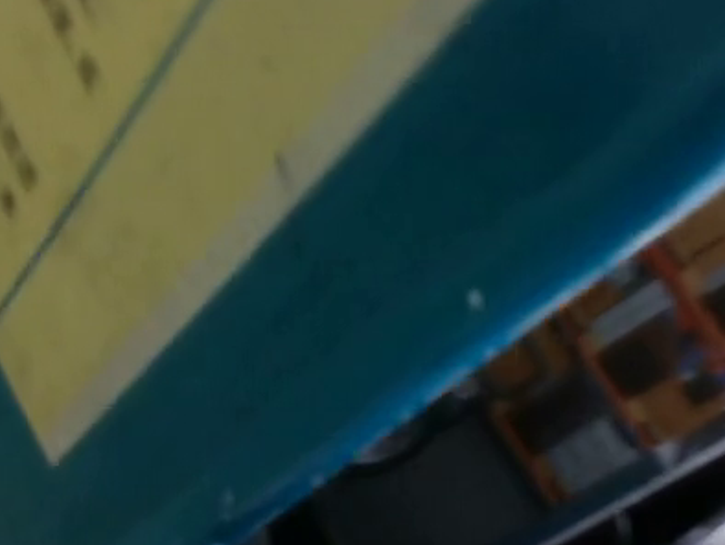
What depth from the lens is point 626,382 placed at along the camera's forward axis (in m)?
0.22

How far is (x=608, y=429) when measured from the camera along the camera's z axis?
0.22 meters

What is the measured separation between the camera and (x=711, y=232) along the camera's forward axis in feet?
0.69

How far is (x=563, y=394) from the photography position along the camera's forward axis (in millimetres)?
224

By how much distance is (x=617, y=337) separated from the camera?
0.715 ft

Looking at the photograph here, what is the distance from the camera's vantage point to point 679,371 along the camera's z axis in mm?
213

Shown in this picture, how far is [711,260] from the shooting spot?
8.23 inches

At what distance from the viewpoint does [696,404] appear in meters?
0.21

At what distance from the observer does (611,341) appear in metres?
0.22
